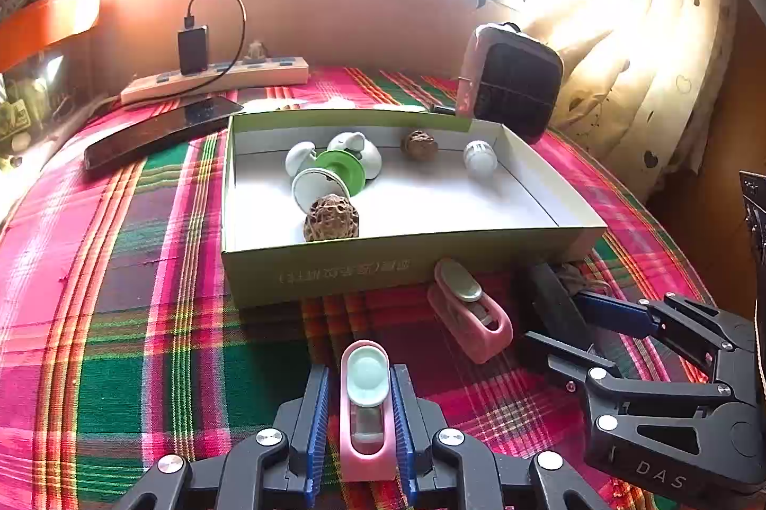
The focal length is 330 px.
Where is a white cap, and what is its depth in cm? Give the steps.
Pixel: (367, 367)
Opposite edges: (346, 377), (388, 375)
Span in pixels = √((388 − 346)² + (377 − 375)²) = 42 px
Real span ≈ 1.4 cm
Distance = focal length × real span / span in pixels = 330 × 1.4 / 42 = 11.0 cm
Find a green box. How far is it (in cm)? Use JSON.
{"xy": [424, 212], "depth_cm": 20.2}
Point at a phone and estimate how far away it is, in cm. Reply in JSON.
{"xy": [197, 119], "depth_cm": 24.1}
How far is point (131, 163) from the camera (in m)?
0.208
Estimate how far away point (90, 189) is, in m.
0.185
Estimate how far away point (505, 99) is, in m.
0.278
